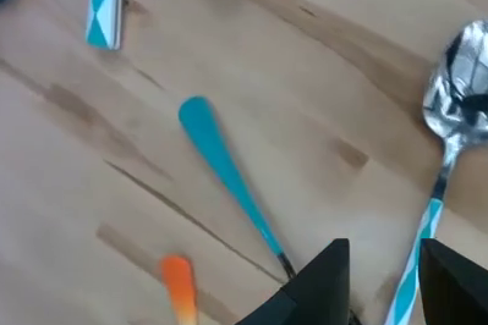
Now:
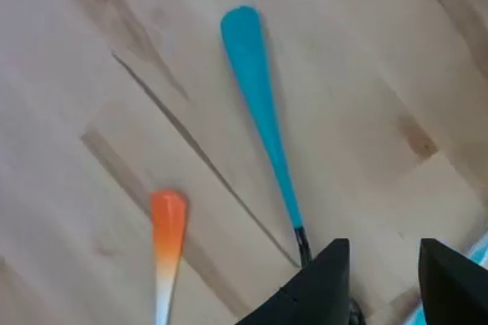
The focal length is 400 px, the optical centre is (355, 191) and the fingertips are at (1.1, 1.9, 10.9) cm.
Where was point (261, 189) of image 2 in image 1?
[243, 232]
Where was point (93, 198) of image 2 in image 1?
[116, 280]
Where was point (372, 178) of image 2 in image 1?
[325, 195]
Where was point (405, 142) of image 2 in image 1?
[340, 159]
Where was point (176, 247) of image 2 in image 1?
[191, 300]
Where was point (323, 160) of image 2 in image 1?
[283, 193]
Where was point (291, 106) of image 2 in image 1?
[247, 158]
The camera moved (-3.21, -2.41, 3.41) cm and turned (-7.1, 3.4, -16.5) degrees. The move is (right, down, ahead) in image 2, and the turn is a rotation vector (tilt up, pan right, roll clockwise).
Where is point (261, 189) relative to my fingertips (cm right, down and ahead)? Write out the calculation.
Same point in image 1: (243, 232)
Lens distortion: small
With the camera's turn undone = (243, 232) rotated by (7.1, -3.4, 16.5) degrees = (217, 146)
Shift in x = 217 − 261 = -44 px
Pixels from centre = 217 − 355 = -138 px
Depth = (focal length × move right − pixels from centre × move ahead) ÷ shift = (400 × (-3.21) − (-138) × 3.41) ÷ (-44) = (-1284 − (-470.58)) ÷ (-44) = -813.42 ÷ (-44) = 18.5 cm
Right of the camera = (x − centre x) × depth ÷ focal length = (261 − 355) × 18.5 ÷ 400 = -4.3 cm
Down from the camera = (y − centre y) × depth ÷ focal length = (189 − 191) × 18.5 ÷ 400 = -0.1 cm
From the fingertips = (right, down, depth) − fingertips = (-4.3, -0.1, 18.5) − (1.1, 1.9, 10.9) = (-5.4, -2.0, 7.6) cm
If I closed now, would that point be between the fingertips? no
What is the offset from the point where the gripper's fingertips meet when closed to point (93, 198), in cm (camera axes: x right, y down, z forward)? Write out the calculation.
Same point in image 1: (116, 280)
Lens distortion: small
With the camera's turn undone = (116, 280) rotated by (7.1, -3.4, 16.5) degrees = (76, 156)
Shift in y = 156 − 198 = -42 px
Pixels from centre = 156 − 191 = -35 px
Depth = (focal length × move down − pixels from centre × move ahead) ÷ shift = (400 × (-2.41) − (-35) × 3.41) ÷ (-42) = (-964 − (-119.35)) ÷ (-42) = -844.65 ÷ (-42) = 20.1 cm
Right of the camera = (x − centre x) × depth ÷ focal length = (93 − 355) × 20.1 ÷ 400 = -13.2 cm
Down from the camera = (y − centre y) × depth ÷ focal length = (198 − 191) × 20.1 ÷ 400 = 0.4 cm
From the fingertips = (right, down, depth) − fingertips = (-13.2, 0.4, 20.1) − (1.1, 1.9, 10.9) = (-14.3, -1.5, 9.2) cm
If I closed now, would that point be between the fingertips? no
